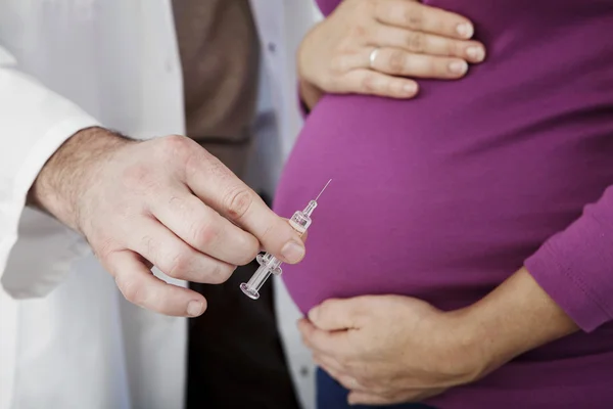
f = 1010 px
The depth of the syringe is 59.5 centimetres.
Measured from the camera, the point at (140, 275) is 58.7 centimetres away.
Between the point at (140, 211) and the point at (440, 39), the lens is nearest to the point at (140, 211).
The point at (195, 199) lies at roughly 57.5 centimetres from the camera.
